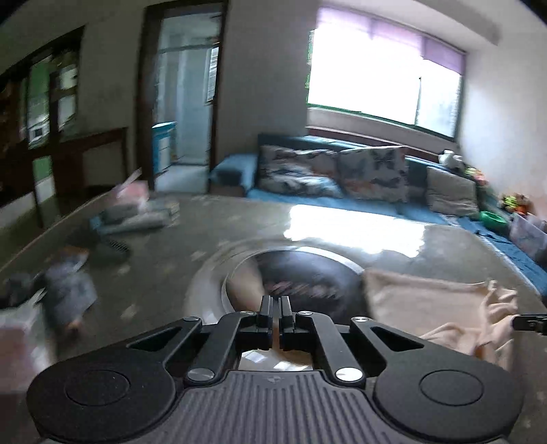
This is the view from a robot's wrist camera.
Find the distance between the spot at pixel x=186, y=118 and the camera.

12.7 feet

How far off is the spot at pixel x=337, y=280 from whoever took this picture?

1.3 feet

Depth to the spot at pixel x=255, y=24, please.

5.2 feet

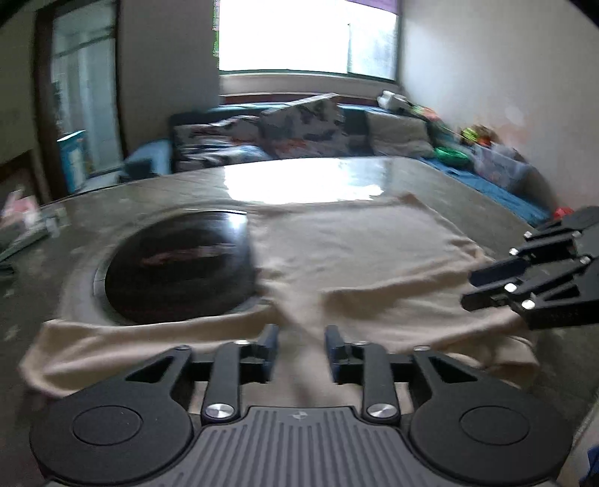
Find the distance between the spot at pixel x=353, y=123 and the camera.

6.8 feet

How far off is the spot at pixel x=479, y=305 from whoever took this picture?

0.6 feet

Depth to the spot at pixel x=450, y=53, please.

6.0 feet

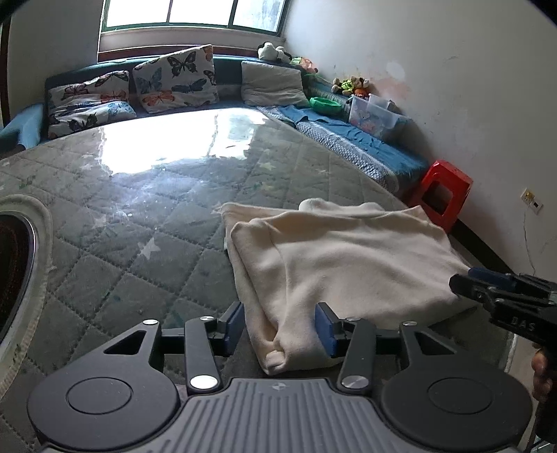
Find the distance between the spot at pixel x=248, y=153 and the camera.

1.3 feet

How far off is the spot at pixel x=158, y=64 from whoever took this picture?

4.4 feet

Depth to the spot at pixel x=106, y=110, please.

3.7 feet

